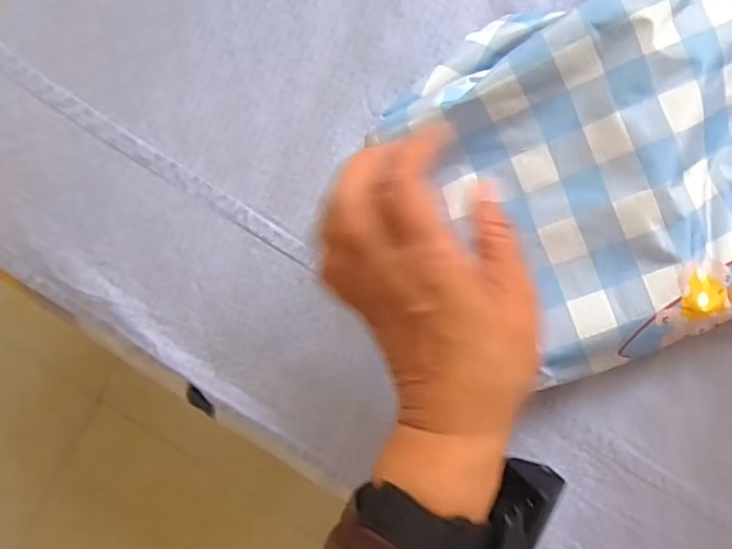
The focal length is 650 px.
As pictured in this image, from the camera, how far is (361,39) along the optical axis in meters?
0.401

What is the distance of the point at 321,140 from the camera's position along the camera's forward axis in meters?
0.413

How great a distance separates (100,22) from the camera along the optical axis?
0.452 metres

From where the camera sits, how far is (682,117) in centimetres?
29.6

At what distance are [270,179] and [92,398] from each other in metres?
0.813

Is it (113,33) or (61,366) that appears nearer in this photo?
(113,33)

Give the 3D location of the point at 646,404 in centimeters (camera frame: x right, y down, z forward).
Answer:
(17.4, 8.0, 37.5)

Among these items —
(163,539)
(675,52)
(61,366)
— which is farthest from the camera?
(163,539)

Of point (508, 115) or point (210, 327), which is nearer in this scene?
point (508, 115)

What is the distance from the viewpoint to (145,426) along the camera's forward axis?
116.3 cm

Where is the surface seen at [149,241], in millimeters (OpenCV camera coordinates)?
(-133, -22, 458)

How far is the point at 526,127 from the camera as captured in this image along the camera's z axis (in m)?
0.329

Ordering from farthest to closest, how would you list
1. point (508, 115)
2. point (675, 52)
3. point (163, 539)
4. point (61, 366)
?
point (163, 539) → point (61, 366) → point (508, 115) → point (675, 52)

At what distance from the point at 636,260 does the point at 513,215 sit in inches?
2.69

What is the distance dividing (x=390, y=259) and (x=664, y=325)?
0.494 feet

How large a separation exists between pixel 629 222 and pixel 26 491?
112.3 cm

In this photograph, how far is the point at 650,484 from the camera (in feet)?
1.247

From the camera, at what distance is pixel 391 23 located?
0.395 metres

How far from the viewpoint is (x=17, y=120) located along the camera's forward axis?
0.475 m

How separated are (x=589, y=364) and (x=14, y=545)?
113.2cm

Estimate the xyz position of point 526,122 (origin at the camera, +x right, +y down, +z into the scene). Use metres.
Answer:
(0.086, -0.080, 0.328)

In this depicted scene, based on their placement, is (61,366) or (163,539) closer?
(61,366)

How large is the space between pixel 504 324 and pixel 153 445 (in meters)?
1.032
